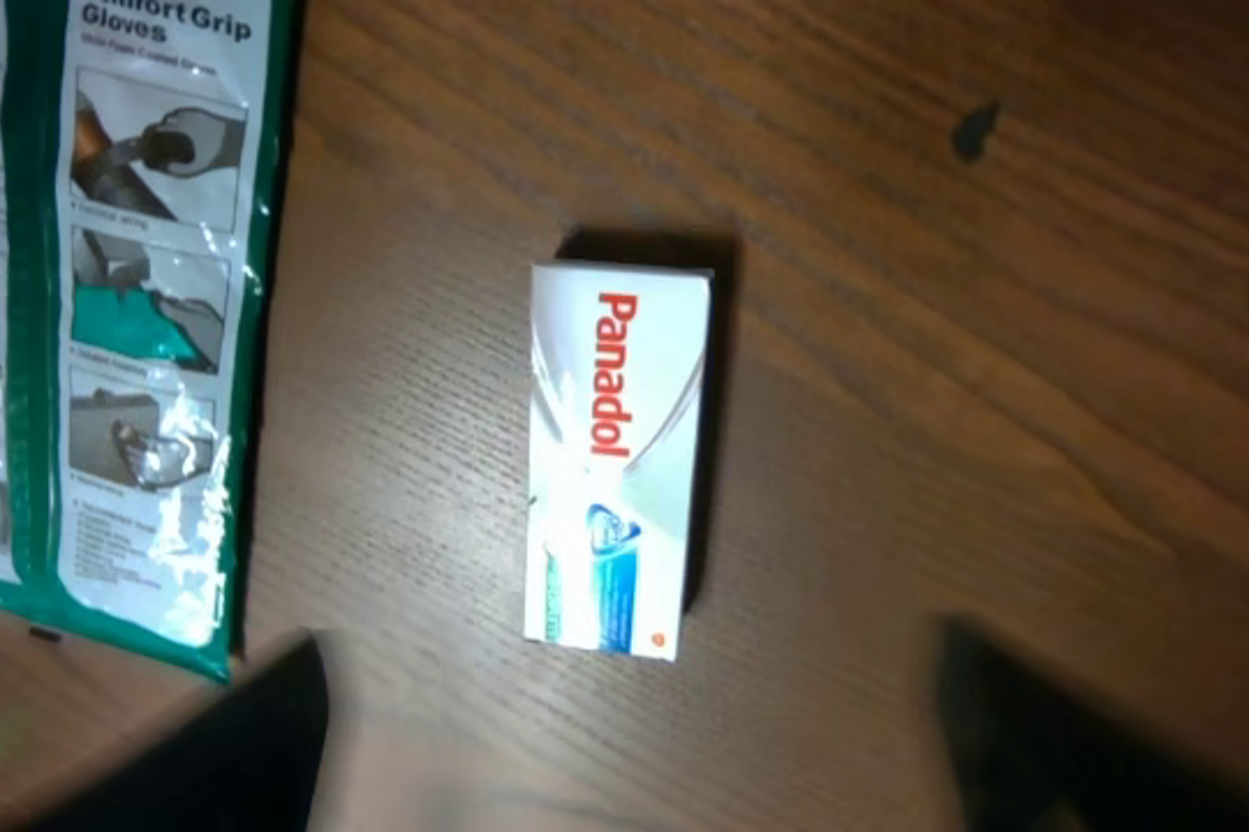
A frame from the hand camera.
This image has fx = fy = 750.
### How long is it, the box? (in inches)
4.7 inches

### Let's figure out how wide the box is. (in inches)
1.9 inches

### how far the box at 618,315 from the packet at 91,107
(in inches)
6.9 inches

